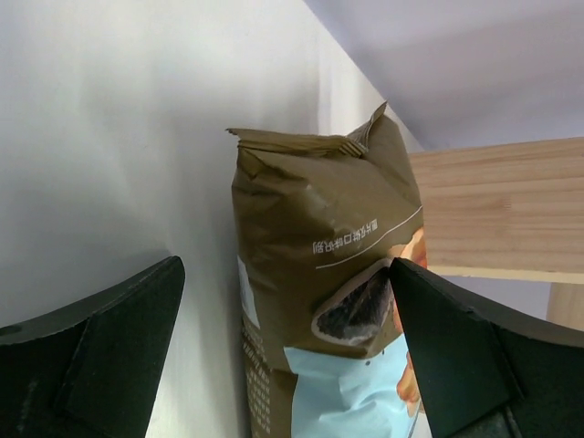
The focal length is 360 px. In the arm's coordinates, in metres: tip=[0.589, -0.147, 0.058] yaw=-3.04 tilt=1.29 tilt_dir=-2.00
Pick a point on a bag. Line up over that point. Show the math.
Bag: at (327, 207)
Spot straight below the gripper: (288, 268)
Error right in the image ≈ -0.020 m (measured parallel to the ground, though from here the point appears right of the landing spot)
Error up in the image ≈ 0.021 m
Image right, in the arm's axes = (cos(yaw), sin(yaw)) = (cos(-3.04), sin(-3.04)) = (-0.995, -0.101)
Image up, in the arm's axes = (-sin(yaw), cos(yaw)) = (0.101, -0.995)
Move = error right × image right + error up × image up = -0.020 × (-0.995, -0.101) + 0.021 × (0.101, -0.995) = (0.022, -0.019) m
Goal = tip + move = (0.589, -0.147) + (0.022, -0.019) = (0.611, -0.166) m
Length of the move = √(0.022² + (-0.019)²) = 0.029 m
Lined up before the move (within 0.02 m)? 0.029 ≥ 0.02, so no
